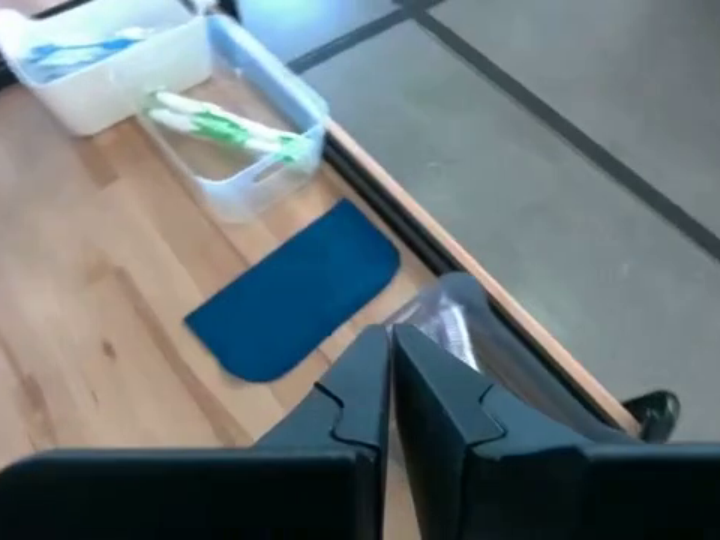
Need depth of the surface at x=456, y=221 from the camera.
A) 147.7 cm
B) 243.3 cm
A) 147.7 cm
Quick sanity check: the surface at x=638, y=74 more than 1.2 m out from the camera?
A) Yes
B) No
A) Yes
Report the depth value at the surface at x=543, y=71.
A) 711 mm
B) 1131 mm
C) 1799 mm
C) 1799 mm
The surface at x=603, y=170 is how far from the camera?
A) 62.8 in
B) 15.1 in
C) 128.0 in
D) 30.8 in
A) 62.8 in
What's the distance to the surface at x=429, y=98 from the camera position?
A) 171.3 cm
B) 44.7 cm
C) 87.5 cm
A) 171.3 cm
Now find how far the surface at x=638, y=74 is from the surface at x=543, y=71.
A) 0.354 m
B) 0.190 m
A) 0.354 m
